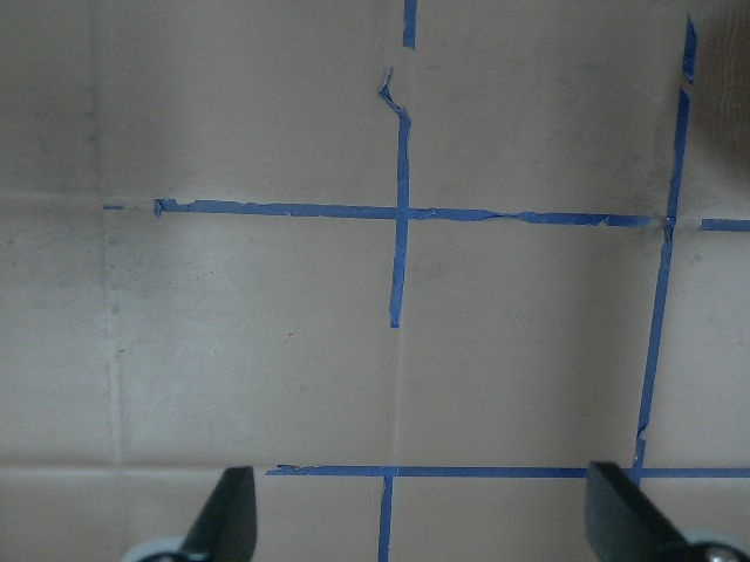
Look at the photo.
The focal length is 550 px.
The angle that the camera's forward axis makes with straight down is 11°.
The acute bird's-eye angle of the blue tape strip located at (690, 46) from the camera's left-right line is 88°.
